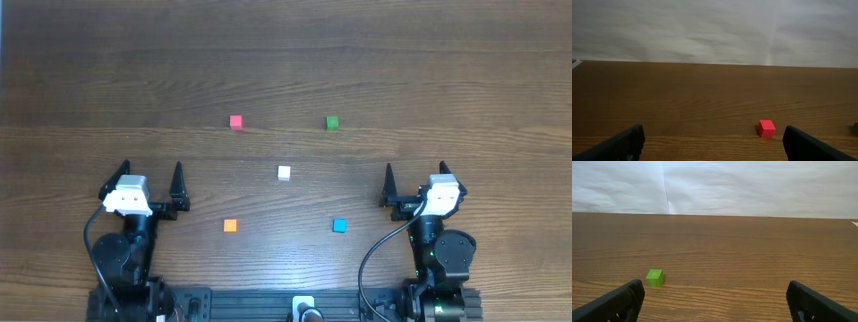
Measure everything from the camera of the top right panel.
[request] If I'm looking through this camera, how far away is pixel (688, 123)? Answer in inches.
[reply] 13.2
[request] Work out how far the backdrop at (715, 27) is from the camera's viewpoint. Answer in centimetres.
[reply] 57.3
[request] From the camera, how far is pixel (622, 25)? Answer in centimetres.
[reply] 55.6
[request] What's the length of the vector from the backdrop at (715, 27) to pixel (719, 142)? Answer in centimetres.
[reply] 43.8
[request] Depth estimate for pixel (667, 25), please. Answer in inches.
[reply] 22.2
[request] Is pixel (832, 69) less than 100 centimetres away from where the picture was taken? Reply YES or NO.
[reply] YES
